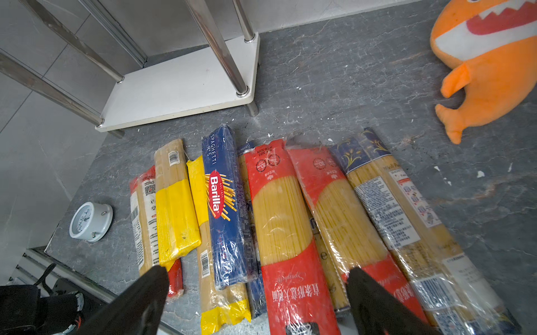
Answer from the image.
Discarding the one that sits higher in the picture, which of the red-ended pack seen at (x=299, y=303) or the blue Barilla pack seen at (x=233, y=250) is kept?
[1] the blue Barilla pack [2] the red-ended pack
[2]
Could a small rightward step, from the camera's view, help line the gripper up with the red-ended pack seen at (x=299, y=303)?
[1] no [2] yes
[2]
